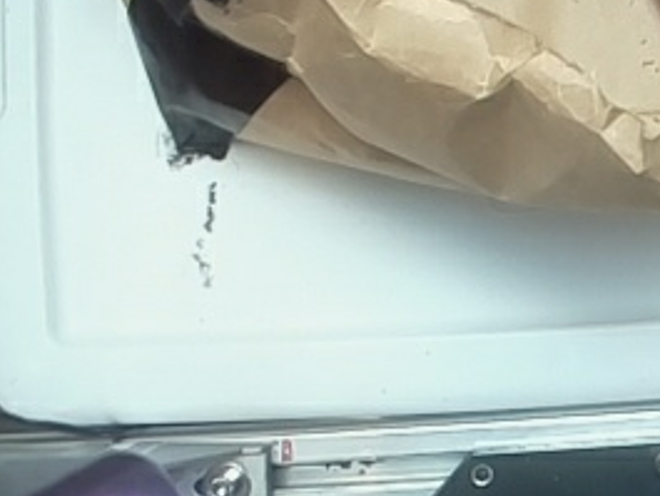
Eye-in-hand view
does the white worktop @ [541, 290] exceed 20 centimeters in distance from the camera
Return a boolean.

true

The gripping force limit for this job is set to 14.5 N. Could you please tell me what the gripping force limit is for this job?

The gripping force limit is 14.5 N.

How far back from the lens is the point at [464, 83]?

18.2 centimeters

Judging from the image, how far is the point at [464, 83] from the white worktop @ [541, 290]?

12.0 centimeters

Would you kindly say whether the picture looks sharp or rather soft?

Rather soft and slightly blurry

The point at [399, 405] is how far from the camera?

28.8 centimeters

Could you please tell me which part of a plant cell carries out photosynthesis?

The chloroplast

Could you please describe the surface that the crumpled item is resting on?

A smooth, pale surface with dark marks

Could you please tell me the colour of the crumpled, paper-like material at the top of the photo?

Light brown

